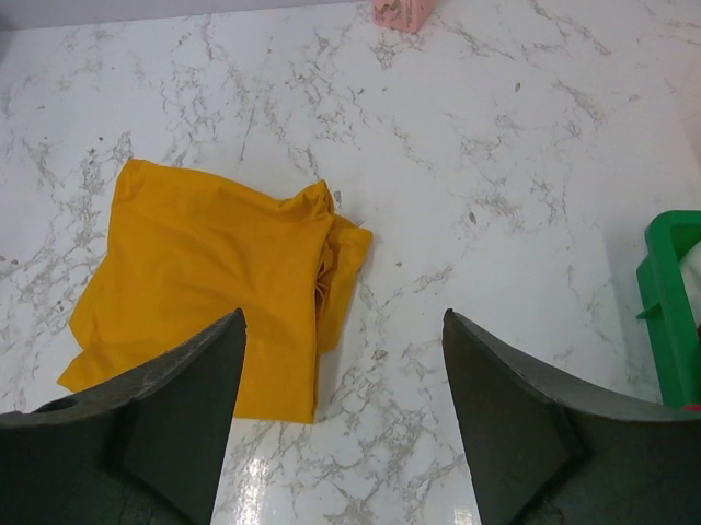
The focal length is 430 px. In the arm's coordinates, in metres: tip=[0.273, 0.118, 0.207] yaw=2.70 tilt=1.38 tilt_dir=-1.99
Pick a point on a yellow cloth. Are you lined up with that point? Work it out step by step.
Yellow cloth: pixel (203, 246)
Spot straight below the gripper: (384, 417)
Gap right in the image ≈ -0.145 m
Gap up in the image ≈ 0.137 m
Image right, in the arm's axes = (cos(yaw), sin(yaw)) = (cos(2.70), sin(2.70)) = (-0.904, 0.427)
Image up, in the arm's axes = (-sin(yaw), cos(yaw)) = (-0.427, -0.904)
Move = gap right * image right + gap up * image up = -0.145 * (-0.904, 0.427) + 0.137 * (-0.427, -0.904) = (0.073, -0.186) m
Target = tip + move = (0.273, 0.118) + (0.073, -0.186) = (0.346, -0.068) m
Distance to move = sqrt(0.073^2 + (-0.186)^2) = 0.200 m
Lined up (within 0.02 m)? 0.200 >= 0.02, so no
